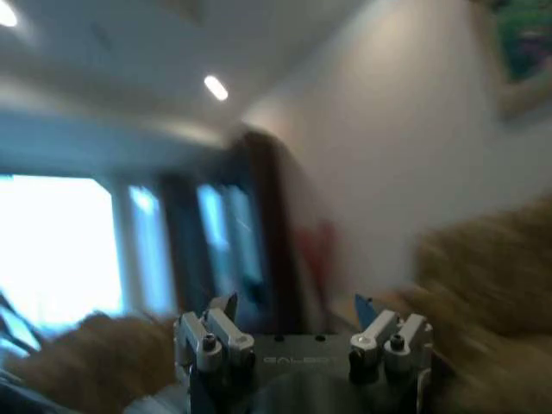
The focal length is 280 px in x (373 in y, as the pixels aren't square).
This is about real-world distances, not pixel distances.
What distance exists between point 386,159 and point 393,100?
344 mm

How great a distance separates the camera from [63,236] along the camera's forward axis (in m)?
2.993

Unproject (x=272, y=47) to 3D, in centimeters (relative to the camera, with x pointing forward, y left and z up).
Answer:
(257.0, 5.4, 112.1)

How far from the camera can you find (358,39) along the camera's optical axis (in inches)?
92.53

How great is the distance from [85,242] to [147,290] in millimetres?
795

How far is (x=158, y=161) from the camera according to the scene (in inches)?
130.36

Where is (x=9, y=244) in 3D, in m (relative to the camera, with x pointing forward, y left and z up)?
(2.691, 2.612, -0.249)

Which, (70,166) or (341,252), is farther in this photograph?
(70,166)

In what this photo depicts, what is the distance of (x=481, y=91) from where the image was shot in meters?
1.791

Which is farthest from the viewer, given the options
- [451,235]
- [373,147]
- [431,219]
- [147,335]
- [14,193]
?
[14,193]

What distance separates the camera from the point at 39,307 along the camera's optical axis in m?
2.755

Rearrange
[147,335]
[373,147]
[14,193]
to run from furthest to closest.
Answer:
[14,193] > [373,147] > [147,335]

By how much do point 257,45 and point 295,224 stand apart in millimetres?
1293

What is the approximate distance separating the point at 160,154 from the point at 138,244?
37.14 inches

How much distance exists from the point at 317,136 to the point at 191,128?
1414 mm

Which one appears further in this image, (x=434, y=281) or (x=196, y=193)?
(x=196, y=193)

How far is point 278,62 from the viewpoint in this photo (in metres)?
2.750

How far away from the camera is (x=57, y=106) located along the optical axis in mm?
2194

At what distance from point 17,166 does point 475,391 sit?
3863 mm

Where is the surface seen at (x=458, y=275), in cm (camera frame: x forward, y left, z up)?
(159.5, -103.0, -28.0)

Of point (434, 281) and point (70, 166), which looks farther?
point (70, 166)

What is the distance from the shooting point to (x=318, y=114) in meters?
2.610

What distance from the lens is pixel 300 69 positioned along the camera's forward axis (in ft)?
9.024
